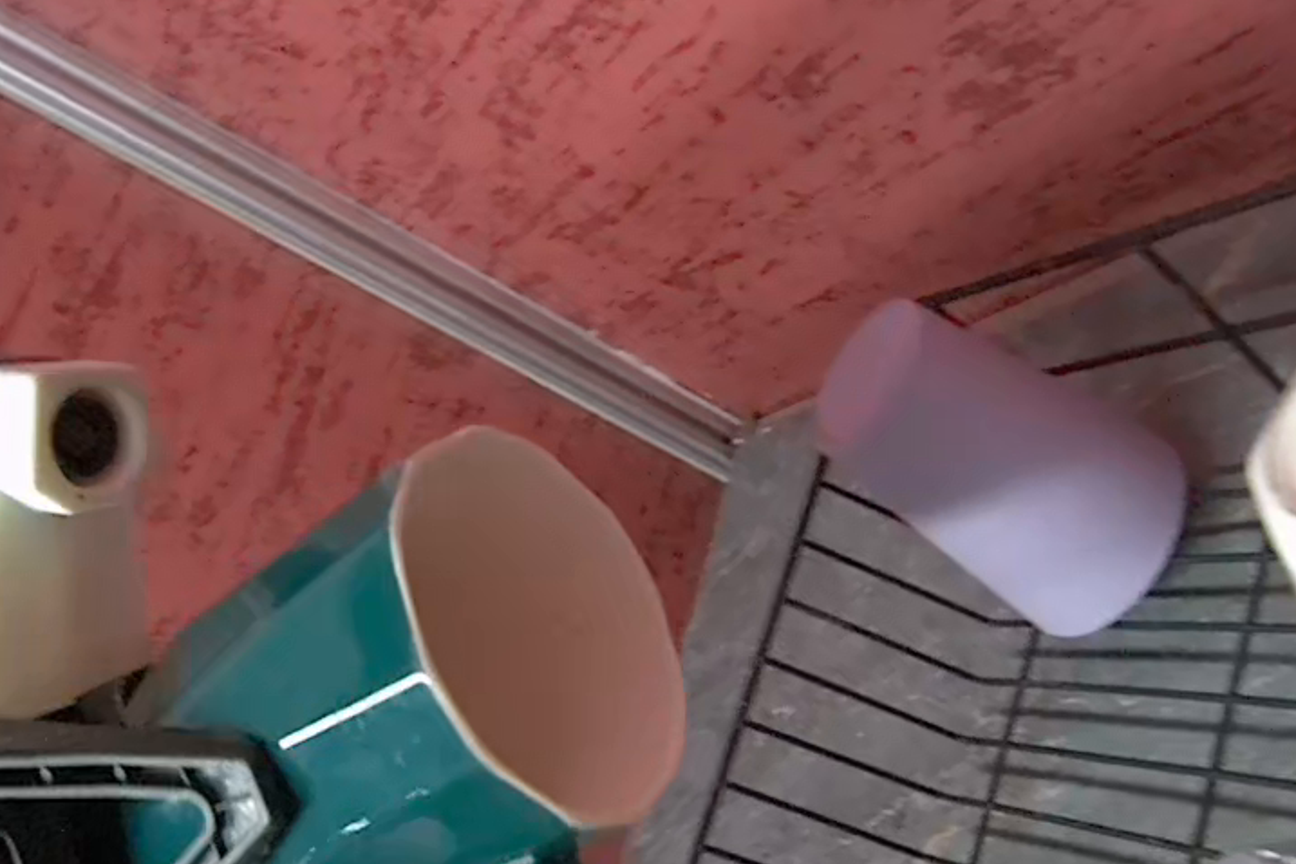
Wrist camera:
Query: First claim: the dark teal mug is nearer the camera than the lavender tumbler. Second claim: the lavender tumbler is nearer the camera than the dark teal mug. Which is true, the second claim or the first claim?
Result: the first claim
Query: Which side of the dark teal mug, right or left from the camera's view, is farther from the lavender tumbler for a hand to reach in?
Result: left
Query: Taking min over x of the image's centre point and the lavender tumbler, which would be picked, the object or the centre?
Result: the centre
Query: If an object sitting exactly at the photo's centre swapped places with the dark teal mug, which way would that object move, left or right?
Result: left
Query: After turning the picture upside down, would the dark teal mug end up nearer the bottom edge than the lavender tumbler?
Result: no
Query: If the photo is cropped starting at the lower edge, would the lavender tumbler be removed before the dark teal mug?
Result: no
